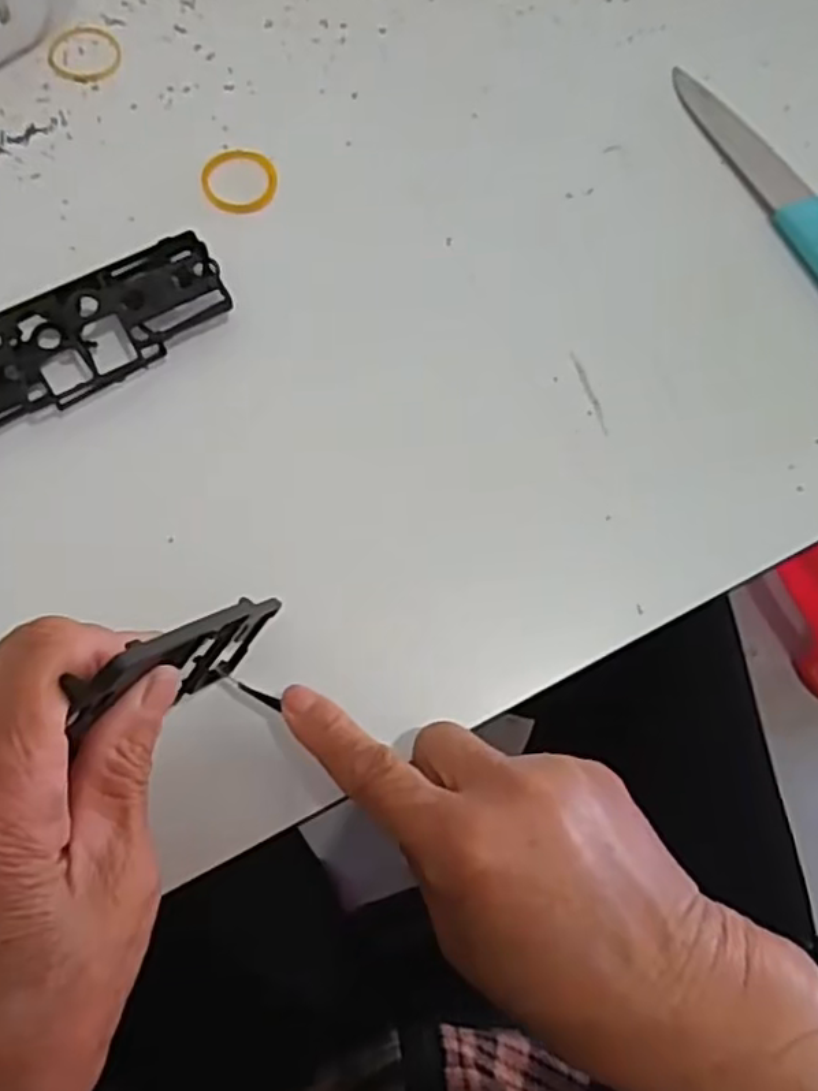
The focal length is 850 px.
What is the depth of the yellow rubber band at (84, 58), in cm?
38.1
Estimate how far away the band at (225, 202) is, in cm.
36.6
